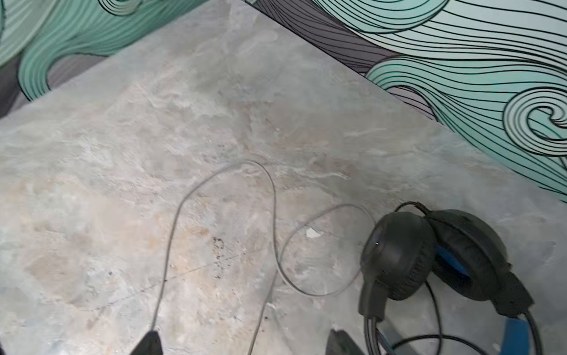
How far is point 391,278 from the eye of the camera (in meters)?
0.354

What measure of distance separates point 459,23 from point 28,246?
28.47 inches

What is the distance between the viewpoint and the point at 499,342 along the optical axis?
1.333 ft

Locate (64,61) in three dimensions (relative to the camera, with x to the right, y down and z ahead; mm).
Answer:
(-480, -239, 590)

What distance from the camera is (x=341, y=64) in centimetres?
63.6

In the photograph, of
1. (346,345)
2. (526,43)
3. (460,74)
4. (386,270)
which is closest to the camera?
(346,345)

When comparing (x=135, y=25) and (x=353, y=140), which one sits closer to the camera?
(x=353, y=140)

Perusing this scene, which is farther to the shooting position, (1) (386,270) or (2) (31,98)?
(2) (31,98)

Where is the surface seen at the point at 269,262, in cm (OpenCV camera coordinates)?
(-2.2, 11.2, 42.5)

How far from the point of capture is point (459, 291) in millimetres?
406

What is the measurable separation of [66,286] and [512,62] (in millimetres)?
701

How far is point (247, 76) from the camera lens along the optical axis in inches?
23.86

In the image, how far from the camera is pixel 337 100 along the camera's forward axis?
587 millimetres

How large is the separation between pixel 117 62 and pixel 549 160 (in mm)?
793

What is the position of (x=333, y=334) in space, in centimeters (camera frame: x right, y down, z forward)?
(1.5, 4.6, 9.8)

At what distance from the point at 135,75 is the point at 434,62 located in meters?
0.564

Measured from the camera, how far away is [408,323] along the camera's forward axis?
1.330 feet

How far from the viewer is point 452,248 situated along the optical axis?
370mm

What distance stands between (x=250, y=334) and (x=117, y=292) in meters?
0.191

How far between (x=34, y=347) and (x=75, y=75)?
0.537 metres

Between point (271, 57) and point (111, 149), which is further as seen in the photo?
point (271, 57)

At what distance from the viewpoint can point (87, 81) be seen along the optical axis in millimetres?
569

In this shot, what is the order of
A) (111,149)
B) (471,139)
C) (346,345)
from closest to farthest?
(346,345) < (111,149) < (471,139)
